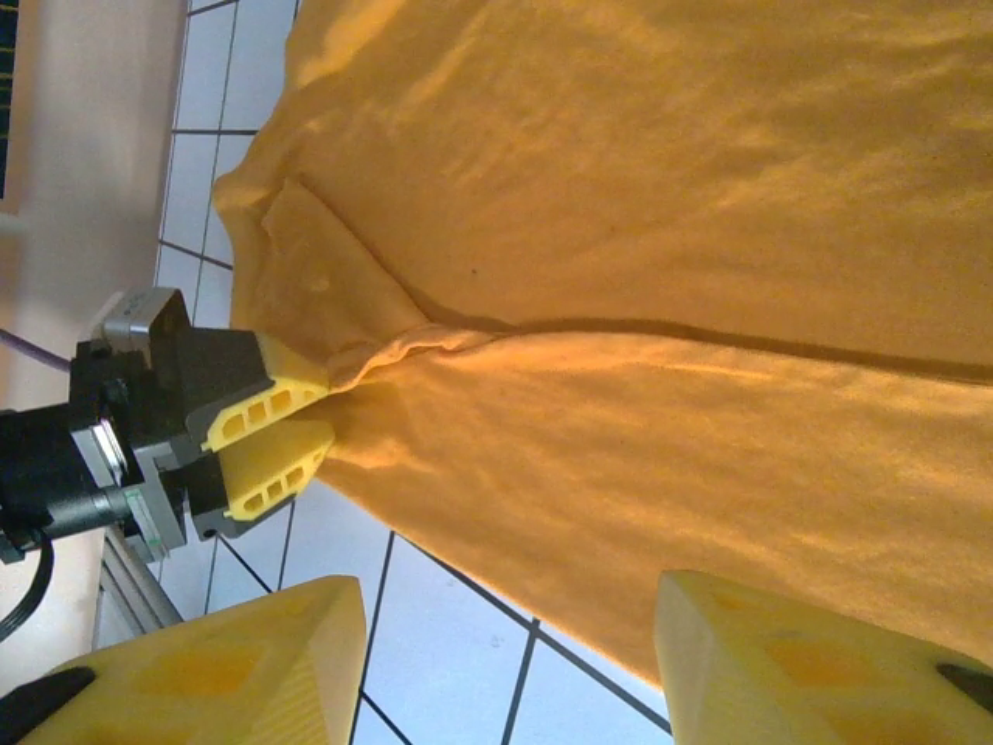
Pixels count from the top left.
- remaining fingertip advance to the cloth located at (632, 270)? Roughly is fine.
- Roughly 0.15 m
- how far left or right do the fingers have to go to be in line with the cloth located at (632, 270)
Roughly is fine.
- Right: 0.05 m
